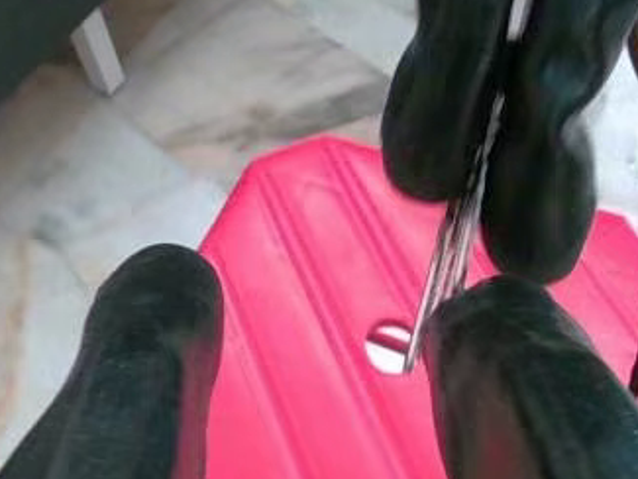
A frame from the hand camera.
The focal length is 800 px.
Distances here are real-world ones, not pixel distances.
Tell me the distance between pixel x=240, y=230 and pixel x=544, y=372.
Answer: 16.0 inches
Please report the distance between the lens and pixel x=81, y=4.
Answer: 35.8 inches
Say whether pixel x=240, y=230 sits closer to the lens than pixel x=542, y=85 does.
Answer: No
Say which is more distant from the camera: pixel x=544, y=372 or pixel x=311, y=417.
Answer: Pixel x=311, y=417
how far between pixel x=81, y=4 and pixel x=493, y=52
Answer: 34.4 inches
Is pixel x=193, y=112 more in the foreground than pixel x=493, y=52?
Answer: No
Let me check the distance from pixel x=193, y=112 to pixel x=542, y=85.
Answer: 40.8 inches
